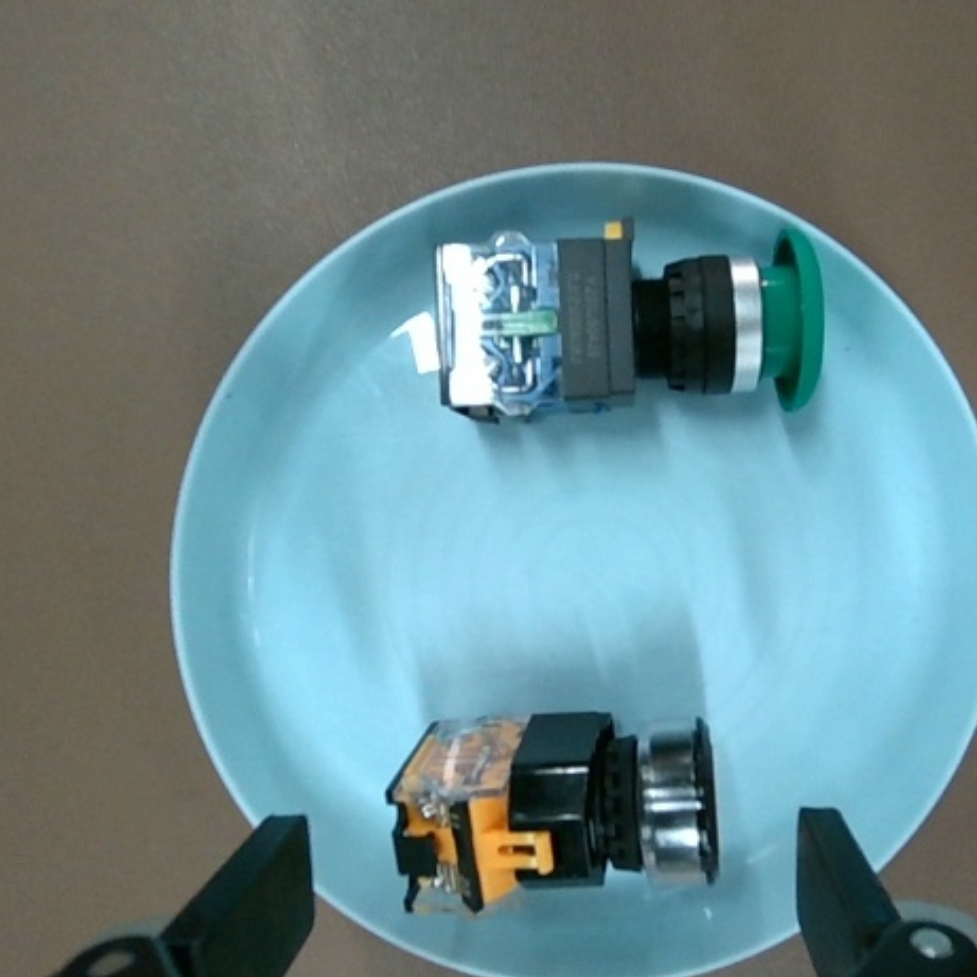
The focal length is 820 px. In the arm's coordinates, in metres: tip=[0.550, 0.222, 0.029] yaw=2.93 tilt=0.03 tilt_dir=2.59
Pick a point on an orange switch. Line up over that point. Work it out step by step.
Orange switch: at (552, 814)
Spot straight below the gripper: (559, 825)
Offset right in the image ~ -0.001 m
Offset up in the image ~ 0.002 m
Image right, in the arm's axes = (cos(yaw), sin(yaw)) = (cos(2.93), sin(2.93)) = (-0.978, 0.210)
Image up, in the arm's axes = (-sin(yaw), cos(yaw)) = (-0.210, -0.978)
Move = offset right * image right + offset up * image up = -0.001 * (-0.978, 0.210) + 0.002 * (-0.210, -0.978) = (0.001, -0.002) m
Target = tip + move = (0.550, 0.222) + (0.001, -0.002) = (0.551, 0.220) m
Length of the move = sqrt(0.001**2 + (-0.002)**2) = 0.002 m
Lined up before moving (within 0.02 m)? 0.002 < 0.02, so yes
